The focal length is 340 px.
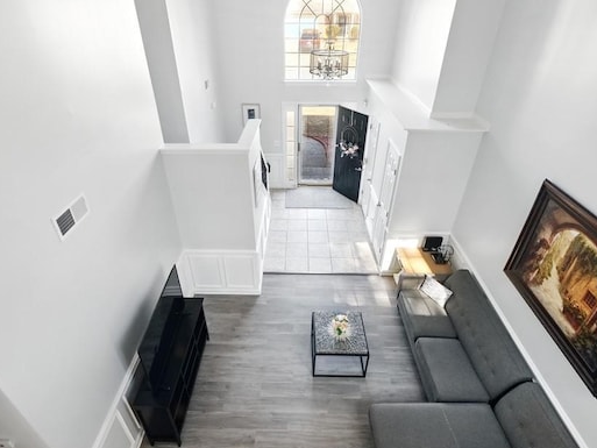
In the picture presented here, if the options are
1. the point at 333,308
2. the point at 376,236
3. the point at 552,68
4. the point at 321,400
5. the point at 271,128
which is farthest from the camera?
the point at 271,128

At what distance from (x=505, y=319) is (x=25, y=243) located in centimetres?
455

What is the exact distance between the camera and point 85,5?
8.53ft

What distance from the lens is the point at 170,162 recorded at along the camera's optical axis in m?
4.20

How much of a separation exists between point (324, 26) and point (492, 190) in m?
4.83

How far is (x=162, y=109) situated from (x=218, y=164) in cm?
135

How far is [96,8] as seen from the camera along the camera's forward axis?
8.98ft

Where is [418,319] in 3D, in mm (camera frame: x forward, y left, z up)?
(4473, -1562, -1241)

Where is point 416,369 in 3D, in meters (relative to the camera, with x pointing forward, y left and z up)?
(4.39, -1.50, -1.85)

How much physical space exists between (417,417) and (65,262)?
3.47 meters

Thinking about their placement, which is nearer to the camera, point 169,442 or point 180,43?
point 169,442

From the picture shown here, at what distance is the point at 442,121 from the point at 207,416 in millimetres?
4782

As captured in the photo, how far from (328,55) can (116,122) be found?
3259 mm

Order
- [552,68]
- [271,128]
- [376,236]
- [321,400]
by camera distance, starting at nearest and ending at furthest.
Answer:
[552,68], [321,400], [376,236], [271,128]

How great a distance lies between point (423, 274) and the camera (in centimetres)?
503

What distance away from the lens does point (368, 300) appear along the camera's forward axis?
535 centimetres

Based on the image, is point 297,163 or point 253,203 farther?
point 297,163

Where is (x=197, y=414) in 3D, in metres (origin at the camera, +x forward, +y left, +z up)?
(3.87, 1.16, -2.17)

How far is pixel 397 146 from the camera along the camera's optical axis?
198 inches

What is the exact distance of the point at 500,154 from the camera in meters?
4.07

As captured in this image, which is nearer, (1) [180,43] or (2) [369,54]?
(1) [180,43]

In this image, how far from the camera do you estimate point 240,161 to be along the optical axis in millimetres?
4203

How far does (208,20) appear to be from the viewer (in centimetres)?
604
